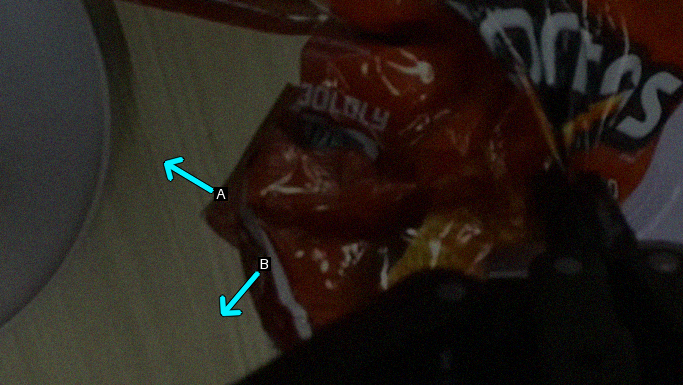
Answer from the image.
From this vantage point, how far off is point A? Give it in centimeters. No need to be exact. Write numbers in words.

Forty-one centimetres.

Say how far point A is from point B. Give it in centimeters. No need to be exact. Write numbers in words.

Nine centimetres.

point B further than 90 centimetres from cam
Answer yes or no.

No.

